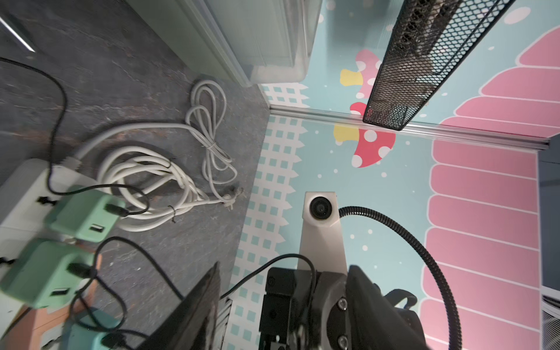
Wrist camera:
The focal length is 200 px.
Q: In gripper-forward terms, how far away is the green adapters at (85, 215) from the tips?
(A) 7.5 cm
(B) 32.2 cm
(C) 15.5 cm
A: A
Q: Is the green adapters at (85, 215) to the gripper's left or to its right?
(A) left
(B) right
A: A
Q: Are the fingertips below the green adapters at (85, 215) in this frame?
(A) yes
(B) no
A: A
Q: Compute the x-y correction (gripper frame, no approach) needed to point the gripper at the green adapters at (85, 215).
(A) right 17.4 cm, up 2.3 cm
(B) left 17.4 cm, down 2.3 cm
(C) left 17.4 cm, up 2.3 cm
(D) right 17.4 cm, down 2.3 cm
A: B
